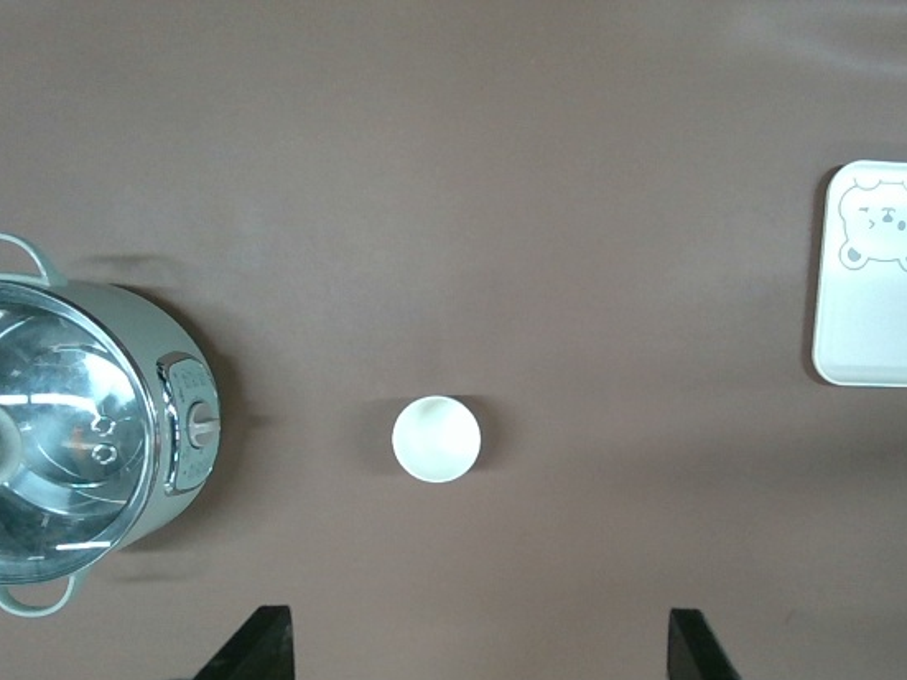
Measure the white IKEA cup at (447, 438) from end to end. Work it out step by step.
Physical size ≈ 7.7 cm
Opposite edges: (392, 438), (479, 438)
Size in pixels = 479 - 392 = 87 px
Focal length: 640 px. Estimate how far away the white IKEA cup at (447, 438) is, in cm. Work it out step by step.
Distance = focal length × physical size / size in pixels = 640 × 7.7 / 87 = 56.6 cm
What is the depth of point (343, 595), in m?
0.66
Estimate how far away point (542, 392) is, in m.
0.65
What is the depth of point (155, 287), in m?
0.61
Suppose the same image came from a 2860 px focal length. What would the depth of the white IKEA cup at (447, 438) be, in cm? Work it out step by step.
Distance = focal length × physical size / size in pixels = 2860 × 7.7 / 87 = 253.1 cm
